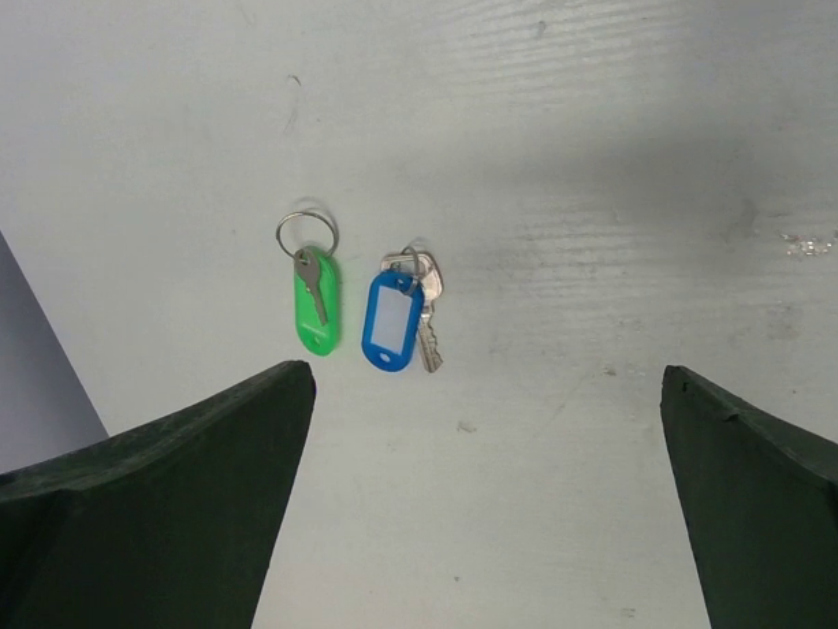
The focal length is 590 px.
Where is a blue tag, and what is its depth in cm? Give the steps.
Location: (394, 304)
Endpoints: (365, 316), (417, 326)
Span in pixels = sqrt((417 - 365)^2 + (326 - 316)^2) = 53 px
Real span: about 2.3 cm
Depth = focal length * real span / span in pixels = 590 * 2.3 / 53 = 25.6 cm
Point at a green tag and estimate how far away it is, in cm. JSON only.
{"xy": [317, 334], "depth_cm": 25.6}
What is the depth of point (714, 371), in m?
0.21
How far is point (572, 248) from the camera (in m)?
0.21
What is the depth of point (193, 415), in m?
0.10
